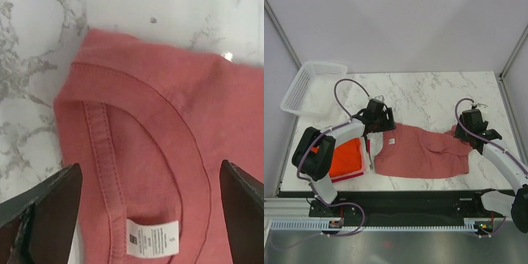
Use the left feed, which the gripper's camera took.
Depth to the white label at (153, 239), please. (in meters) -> 0.19 meters.
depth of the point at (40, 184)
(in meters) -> The depth is 0.12 meters.
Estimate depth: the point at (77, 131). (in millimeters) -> The camera is 172 millimeters from the point at (77, 131).
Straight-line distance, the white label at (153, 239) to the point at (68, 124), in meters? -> About 0.09 meters apart.
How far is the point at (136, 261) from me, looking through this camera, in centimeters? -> The depth is 21 centimeters.
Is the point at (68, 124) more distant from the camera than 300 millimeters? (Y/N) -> N.
